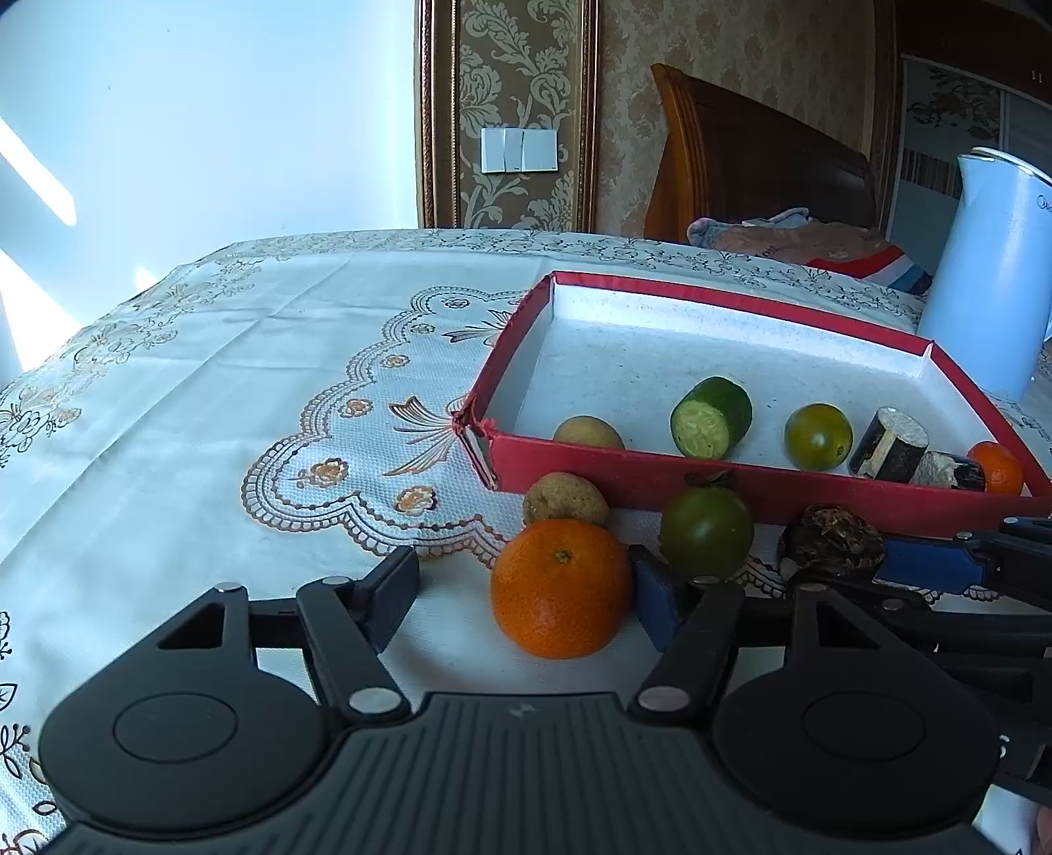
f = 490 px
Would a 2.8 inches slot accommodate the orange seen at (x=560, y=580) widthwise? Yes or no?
yes

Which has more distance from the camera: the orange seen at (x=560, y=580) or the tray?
the tray

